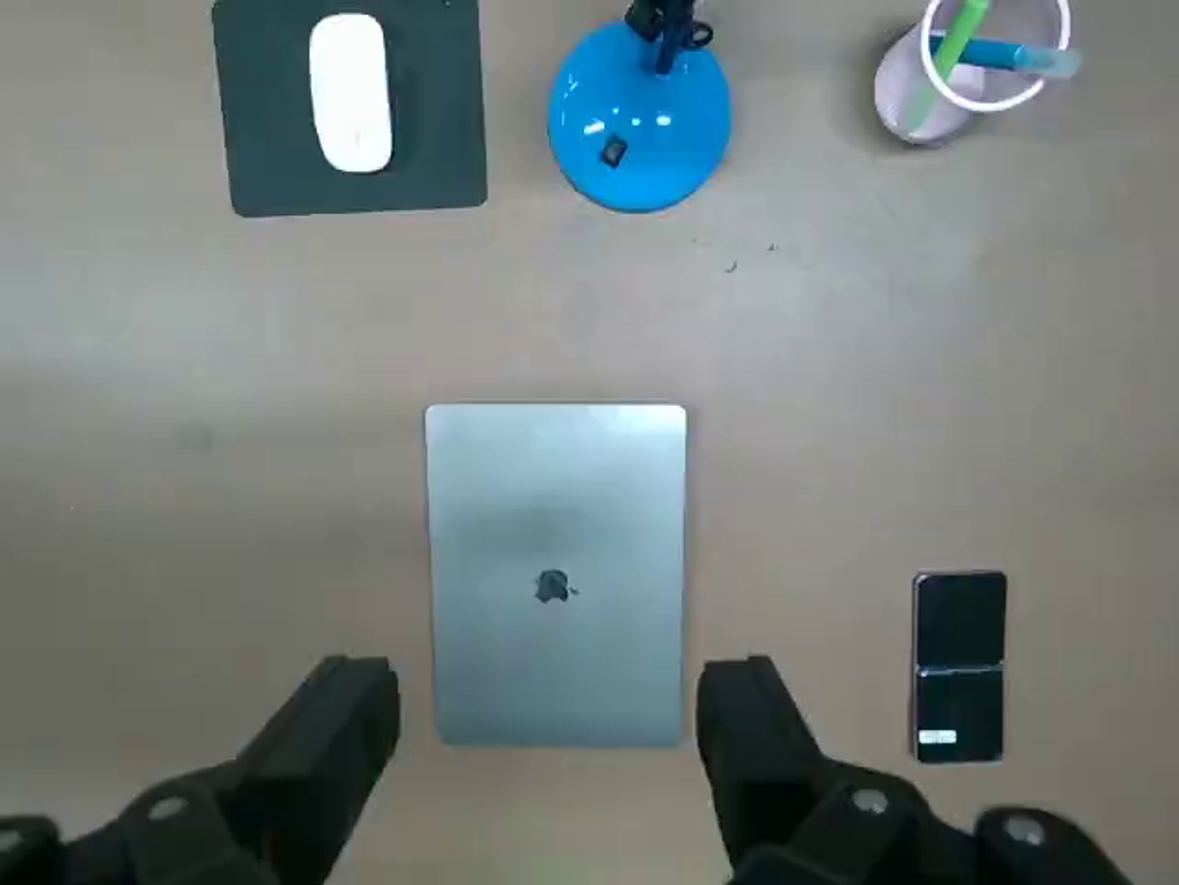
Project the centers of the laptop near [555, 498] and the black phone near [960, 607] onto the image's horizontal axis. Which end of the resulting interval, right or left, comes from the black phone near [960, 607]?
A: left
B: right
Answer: B
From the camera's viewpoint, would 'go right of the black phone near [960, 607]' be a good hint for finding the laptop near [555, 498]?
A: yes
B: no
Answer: B
